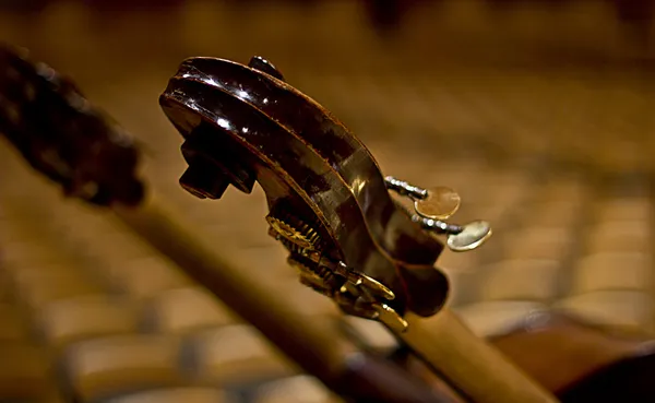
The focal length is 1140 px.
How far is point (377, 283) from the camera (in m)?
0.939
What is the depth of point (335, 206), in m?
0.897
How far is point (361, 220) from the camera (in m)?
0.926
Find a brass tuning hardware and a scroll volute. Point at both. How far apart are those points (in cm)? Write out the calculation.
Brass tuning hardware: at (332, 272), depth ≈ 95.5 cm
Scroll volute: at (304, 186), depth ≈ 87.8 cm
Gap in the image plane ≈ 7.4 cm
Depth gap = 95.5 - 87.8 = 7.7 cm
Total distance = √(gap in the image plane² + depth gap²) = √(7.4² + 7.7²) = 10.7 cm
